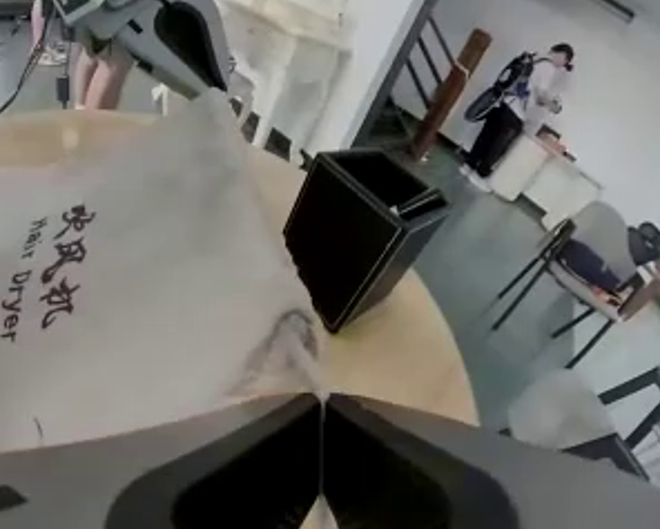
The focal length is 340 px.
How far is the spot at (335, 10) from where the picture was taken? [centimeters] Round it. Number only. 147
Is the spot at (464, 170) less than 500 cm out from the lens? yes
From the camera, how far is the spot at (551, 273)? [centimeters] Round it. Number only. 144
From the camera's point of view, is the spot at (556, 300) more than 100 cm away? yes
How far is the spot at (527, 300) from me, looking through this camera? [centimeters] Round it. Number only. 203
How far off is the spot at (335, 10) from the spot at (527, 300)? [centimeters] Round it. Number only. 208
